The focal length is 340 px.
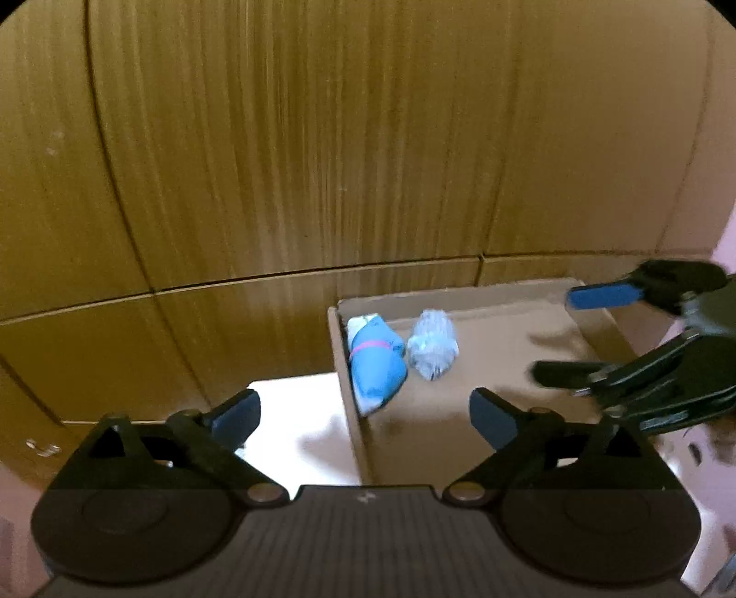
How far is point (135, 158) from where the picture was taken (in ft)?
0.656

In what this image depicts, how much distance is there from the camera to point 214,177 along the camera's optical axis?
24.4 cm

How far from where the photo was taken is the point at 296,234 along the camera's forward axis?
30.0 cm

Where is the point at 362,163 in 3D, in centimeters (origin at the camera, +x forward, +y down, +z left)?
(26.9, -12.2, 0.9)

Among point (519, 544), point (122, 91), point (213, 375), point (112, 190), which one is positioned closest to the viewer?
point (519, 544)

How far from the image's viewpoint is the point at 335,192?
28.2 centimetres

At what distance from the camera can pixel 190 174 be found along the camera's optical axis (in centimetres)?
23.4

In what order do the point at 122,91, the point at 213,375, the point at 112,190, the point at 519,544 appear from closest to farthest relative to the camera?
the point at 519,544 < the point at 122,91 < the point at 112,190 < the point at 213,375

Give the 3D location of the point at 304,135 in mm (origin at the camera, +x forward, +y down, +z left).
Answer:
(243, -138, 55)

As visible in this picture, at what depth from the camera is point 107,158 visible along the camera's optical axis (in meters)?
0.188

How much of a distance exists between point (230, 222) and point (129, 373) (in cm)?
25.5

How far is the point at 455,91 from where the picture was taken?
24.0 centimetres

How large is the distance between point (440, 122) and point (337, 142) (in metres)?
0.089

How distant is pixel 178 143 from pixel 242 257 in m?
0.124

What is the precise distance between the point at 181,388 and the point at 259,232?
0.252m

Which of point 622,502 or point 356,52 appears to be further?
point 356,52

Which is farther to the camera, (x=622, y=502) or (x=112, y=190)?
(x=112, y=190)

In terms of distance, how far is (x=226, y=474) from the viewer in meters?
0.064

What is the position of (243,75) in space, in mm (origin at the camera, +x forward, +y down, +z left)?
(192, -169, 94)

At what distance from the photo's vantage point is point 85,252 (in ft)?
0.749

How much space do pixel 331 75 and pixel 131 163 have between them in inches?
6.69

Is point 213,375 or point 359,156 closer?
point 359,156

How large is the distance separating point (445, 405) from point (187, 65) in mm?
350
